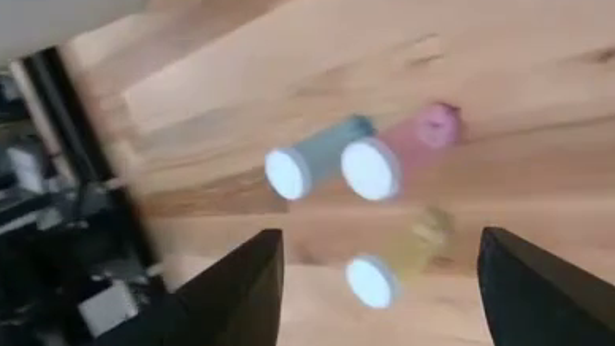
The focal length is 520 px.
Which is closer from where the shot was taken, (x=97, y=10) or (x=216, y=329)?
(x=216, y=329)

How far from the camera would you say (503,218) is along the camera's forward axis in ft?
0.821

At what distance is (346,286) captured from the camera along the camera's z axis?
367 millimetres

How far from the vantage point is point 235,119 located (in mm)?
382

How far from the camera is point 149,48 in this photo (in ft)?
1.408

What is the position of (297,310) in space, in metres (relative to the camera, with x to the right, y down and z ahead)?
(-0.008, 0.113, 0.430)

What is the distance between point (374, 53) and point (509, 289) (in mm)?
196

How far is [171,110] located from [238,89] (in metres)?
0.104

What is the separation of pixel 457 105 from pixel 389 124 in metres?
0.045

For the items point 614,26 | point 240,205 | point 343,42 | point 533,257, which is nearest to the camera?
point 533,257

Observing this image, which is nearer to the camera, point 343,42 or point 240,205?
point 343,42

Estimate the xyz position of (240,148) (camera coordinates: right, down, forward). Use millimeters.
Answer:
(-50, -19, 393)

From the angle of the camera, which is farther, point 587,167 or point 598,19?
point 587,167

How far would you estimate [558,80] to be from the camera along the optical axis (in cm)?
20.5

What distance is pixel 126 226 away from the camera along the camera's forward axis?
0.583m

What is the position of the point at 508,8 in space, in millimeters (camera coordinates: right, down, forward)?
(83, -68, 208)

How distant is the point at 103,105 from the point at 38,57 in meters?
0.099

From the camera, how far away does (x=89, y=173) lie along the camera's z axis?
59.3 centimetres

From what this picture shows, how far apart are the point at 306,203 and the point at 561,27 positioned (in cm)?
20.9

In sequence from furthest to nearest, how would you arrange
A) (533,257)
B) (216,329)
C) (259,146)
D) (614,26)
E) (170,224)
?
(170,224) > (259,146) > (614,26) > (533,257) > (216,329)

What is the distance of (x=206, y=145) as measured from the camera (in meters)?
0.427

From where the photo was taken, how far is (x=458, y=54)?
233mm

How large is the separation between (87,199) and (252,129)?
0.306 metres
